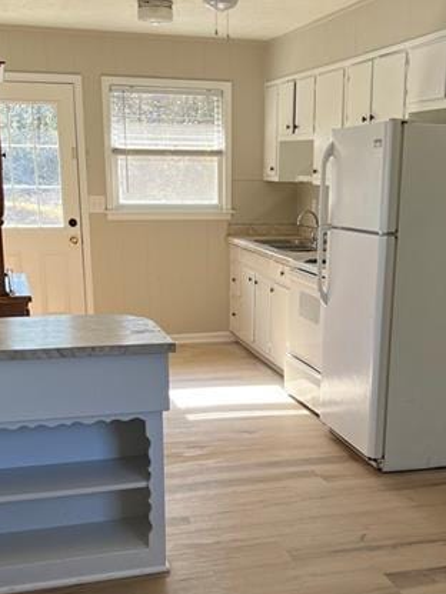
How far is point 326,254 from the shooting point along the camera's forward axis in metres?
4.22

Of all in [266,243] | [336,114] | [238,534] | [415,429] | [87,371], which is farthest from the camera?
[266,243]

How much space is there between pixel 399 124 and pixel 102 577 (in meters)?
2.31

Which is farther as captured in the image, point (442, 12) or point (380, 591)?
point (442, 12)

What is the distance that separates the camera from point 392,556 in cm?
289

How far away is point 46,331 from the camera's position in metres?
2.77

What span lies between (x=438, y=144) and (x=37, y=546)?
245 centimetres

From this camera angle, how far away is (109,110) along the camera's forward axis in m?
6.33

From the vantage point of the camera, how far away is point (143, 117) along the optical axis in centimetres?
644

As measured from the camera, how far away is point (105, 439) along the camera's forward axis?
2.96 meters

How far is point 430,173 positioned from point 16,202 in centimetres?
366

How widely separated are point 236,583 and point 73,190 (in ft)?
13.9

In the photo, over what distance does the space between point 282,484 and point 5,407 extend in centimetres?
157

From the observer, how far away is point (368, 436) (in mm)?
3743

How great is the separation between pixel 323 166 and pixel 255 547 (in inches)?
85.0

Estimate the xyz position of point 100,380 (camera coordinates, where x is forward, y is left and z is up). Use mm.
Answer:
(2601, 414, -286)

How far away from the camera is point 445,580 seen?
270cm

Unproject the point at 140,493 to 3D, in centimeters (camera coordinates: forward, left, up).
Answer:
(300, 33, -78)

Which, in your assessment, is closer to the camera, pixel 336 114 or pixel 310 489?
pixel 310 489

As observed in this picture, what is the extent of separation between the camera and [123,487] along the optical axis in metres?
2.73

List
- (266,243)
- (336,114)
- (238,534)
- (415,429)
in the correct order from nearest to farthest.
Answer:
(238,534) → (415,429) → (336,114) → (266,243)

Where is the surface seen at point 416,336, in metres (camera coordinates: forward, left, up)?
(3.66, -0.94, -0.19)

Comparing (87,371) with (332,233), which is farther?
(332,233)
